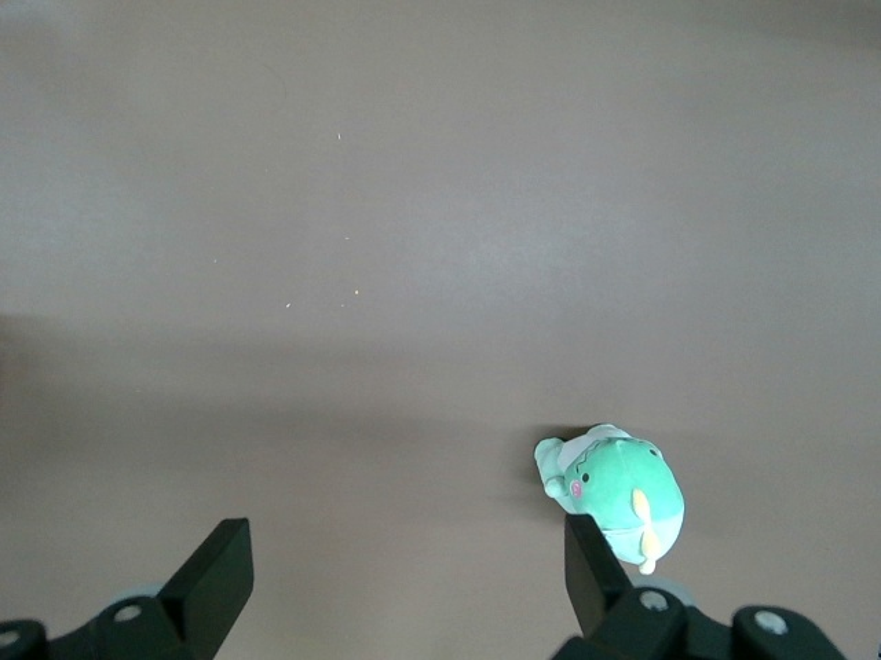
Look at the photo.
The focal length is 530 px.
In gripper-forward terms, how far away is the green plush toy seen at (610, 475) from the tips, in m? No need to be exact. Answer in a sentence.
In the gripper's forward direction, the gap from the tips to the green plush toy seen at (610, 475) measures 0.30 metres.
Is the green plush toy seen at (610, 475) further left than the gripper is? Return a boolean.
False
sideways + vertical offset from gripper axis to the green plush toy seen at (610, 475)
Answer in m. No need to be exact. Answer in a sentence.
Aligning the claw with the green plush toy seen at (610, 475) in the tool frame takes 0.16 metres to the right and 0.10 metres down.
